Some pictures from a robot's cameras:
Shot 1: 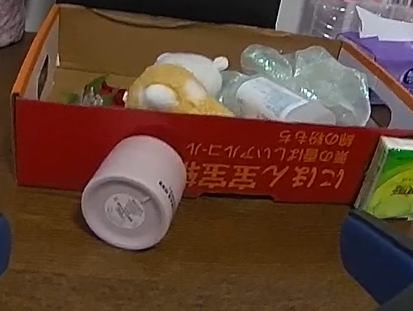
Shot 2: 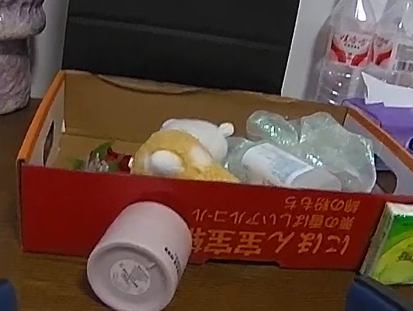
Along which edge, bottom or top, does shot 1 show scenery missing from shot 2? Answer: bottom
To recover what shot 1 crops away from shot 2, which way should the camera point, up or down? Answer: up
